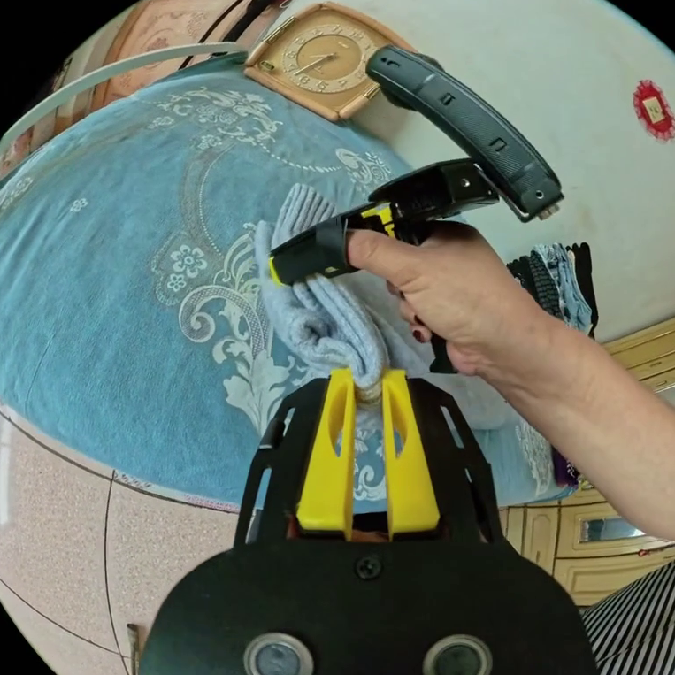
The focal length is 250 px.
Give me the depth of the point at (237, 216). 34.3 cm
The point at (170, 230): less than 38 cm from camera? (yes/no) yes
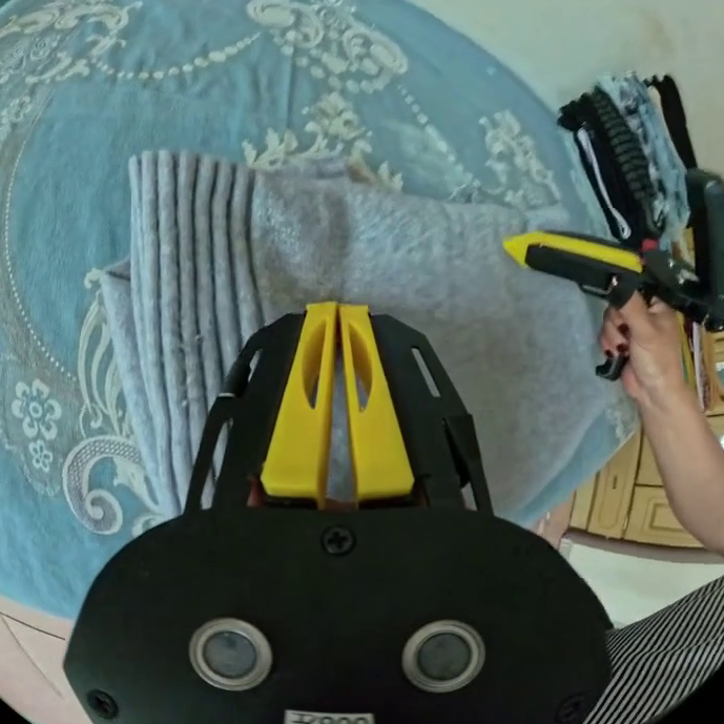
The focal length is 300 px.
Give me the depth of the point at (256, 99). 21.8 cm
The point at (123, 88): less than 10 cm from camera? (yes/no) no
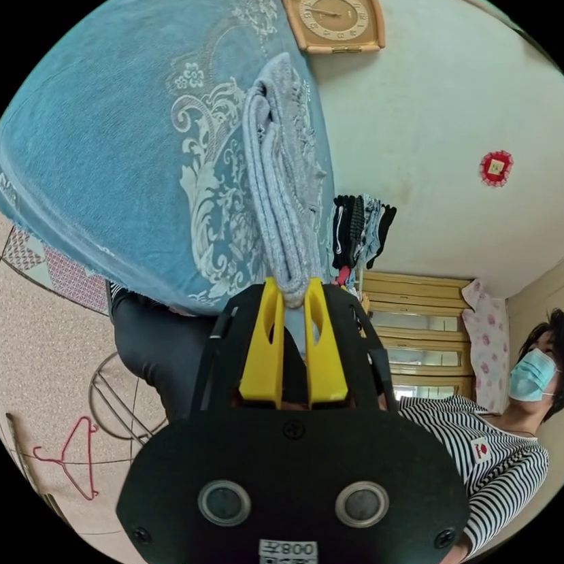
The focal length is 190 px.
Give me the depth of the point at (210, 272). 29.0 cm
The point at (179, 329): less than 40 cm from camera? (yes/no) yes
